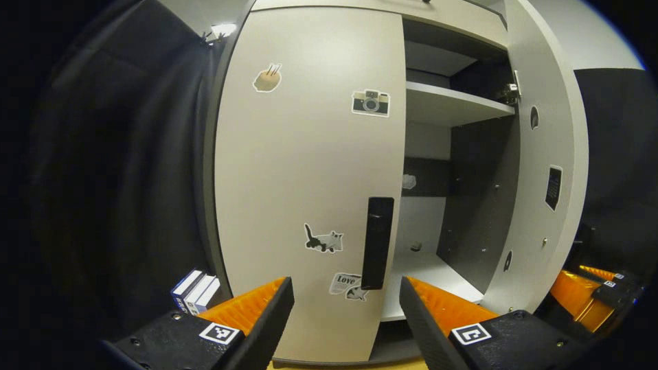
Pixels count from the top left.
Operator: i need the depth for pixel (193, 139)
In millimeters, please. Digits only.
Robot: 759
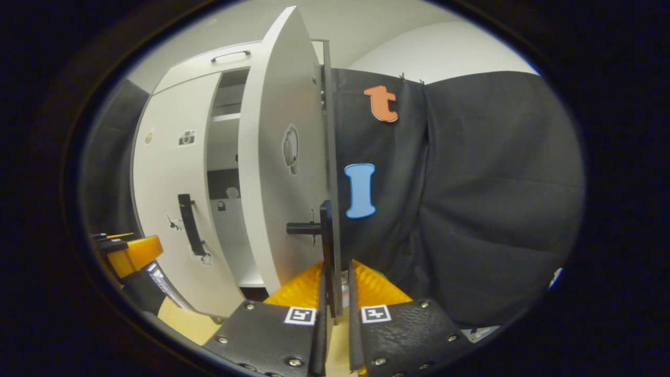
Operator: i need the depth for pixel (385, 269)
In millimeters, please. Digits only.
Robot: 977
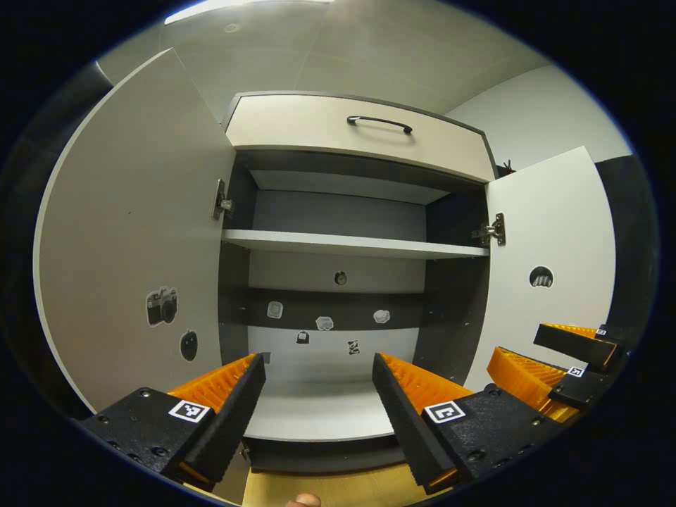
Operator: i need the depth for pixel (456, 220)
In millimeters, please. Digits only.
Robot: 471
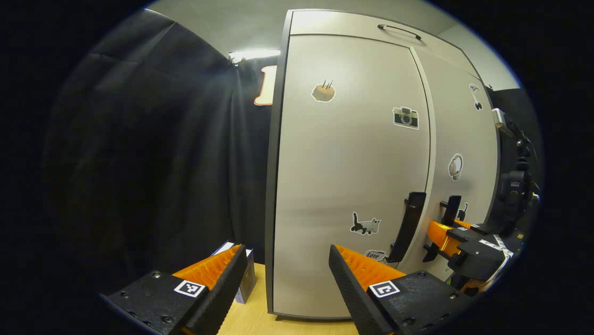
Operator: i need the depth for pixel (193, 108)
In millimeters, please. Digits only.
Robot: 599
